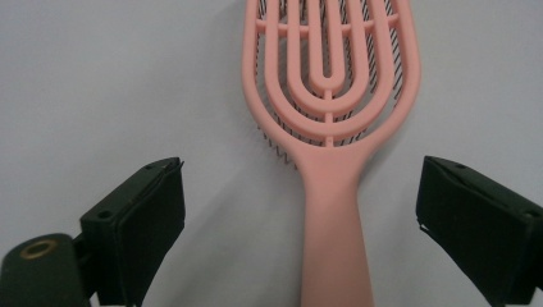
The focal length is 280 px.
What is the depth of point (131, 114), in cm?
14.1
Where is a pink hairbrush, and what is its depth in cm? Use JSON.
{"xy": [331, 105], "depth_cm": 11.2}
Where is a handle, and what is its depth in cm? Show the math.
Location: (336, 284)
Edges: (305, 236), (361, 236)
Apparent span = 361 - 305 = 56 px
Real span: about 2.0 cm
Depth = focal length * real span / apparent span = 280 * 2.0 / 56 = 10.0 cm
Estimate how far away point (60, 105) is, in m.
0.14
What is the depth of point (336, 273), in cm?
9.3
